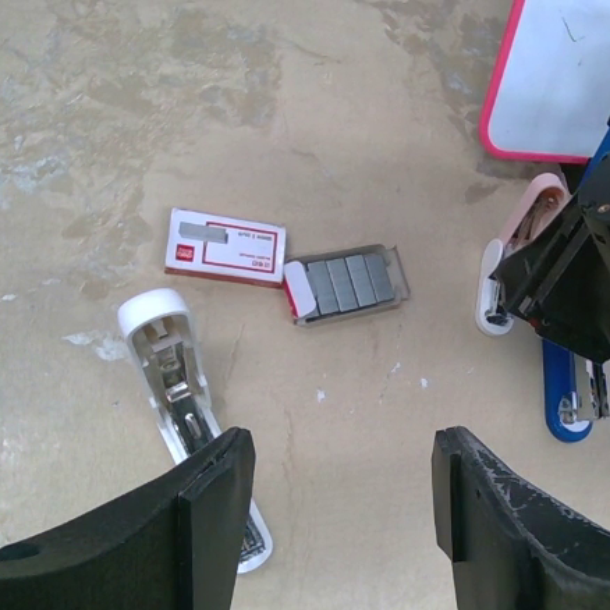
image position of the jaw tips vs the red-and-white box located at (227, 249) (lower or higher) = Lower
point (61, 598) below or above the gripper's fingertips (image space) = Below
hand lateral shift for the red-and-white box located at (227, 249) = Left 8.4 cm
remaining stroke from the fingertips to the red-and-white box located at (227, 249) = 19.8 cm
